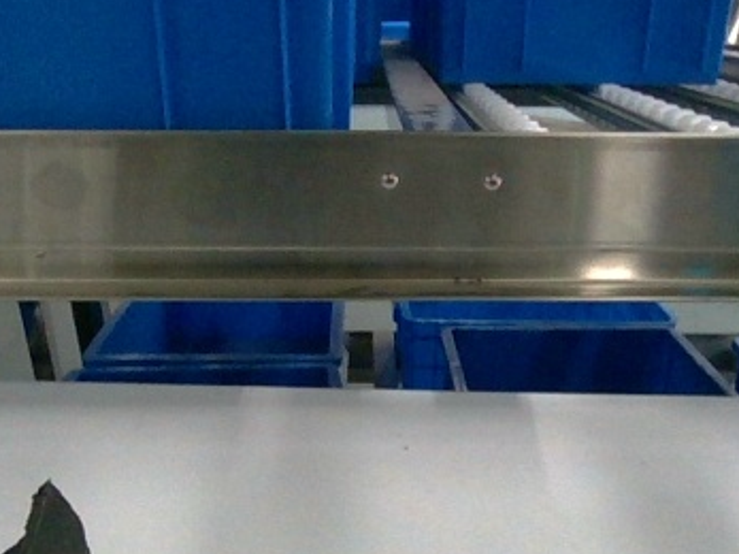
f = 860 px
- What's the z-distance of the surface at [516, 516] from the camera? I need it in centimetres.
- Roughly 47.2 centimetres from the viewpoint.
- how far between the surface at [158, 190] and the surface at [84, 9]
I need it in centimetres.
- approx 10.0 centimetres
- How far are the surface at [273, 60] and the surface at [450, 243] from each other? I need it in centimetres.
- About 14.1 centimetres, straight-line.
